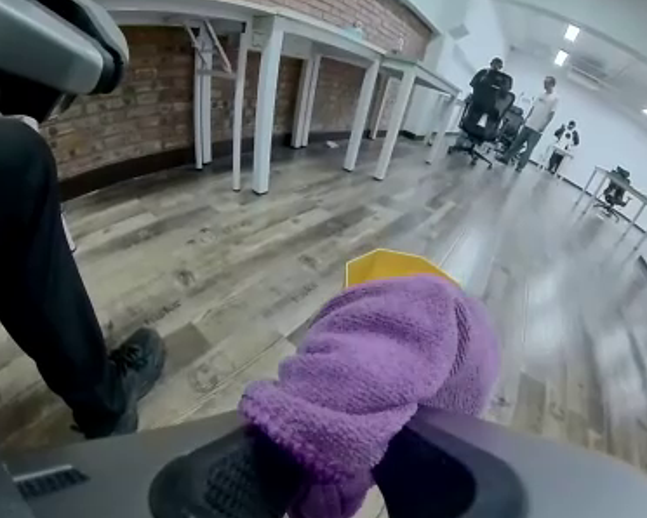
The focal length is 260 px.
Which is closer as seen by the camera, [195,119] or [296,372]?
[296,372]

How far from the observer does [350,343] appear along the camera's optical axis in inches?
3.36

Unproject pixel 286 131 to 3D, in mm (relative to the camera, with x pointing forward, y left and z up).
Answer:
(1829, 279, 936)

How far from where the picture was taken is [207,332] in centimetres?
60.3

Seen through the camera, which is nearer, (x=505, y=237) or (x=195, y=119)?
(x=195, y=119)

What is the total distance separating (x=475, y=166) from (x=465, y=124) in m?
0.544

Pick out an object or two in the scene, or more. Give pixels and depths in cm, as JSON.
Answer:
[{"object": "bunched purple cloth", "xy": [369, 374], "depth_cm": 7.4}]

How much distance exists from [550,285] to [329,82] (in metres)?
2.018

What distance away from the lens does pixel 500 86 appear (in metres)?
2.332

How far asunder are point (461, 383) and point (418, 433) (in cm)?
3.3

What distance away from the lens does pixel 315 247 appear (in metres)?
0.947

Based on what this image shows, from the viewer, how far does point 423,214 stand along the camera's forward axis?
137.0cm

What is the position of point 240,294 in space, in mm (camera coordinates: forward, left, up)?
(714, 230, -98)

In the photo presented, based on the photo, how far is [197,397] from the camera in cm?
47.9

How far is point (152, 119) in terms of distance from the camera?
1.097 meters

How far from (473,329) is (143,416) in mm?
603

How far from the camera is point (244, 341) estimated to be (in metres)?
0.603

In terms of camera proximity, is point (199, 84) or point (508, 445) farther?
point (199, 84)
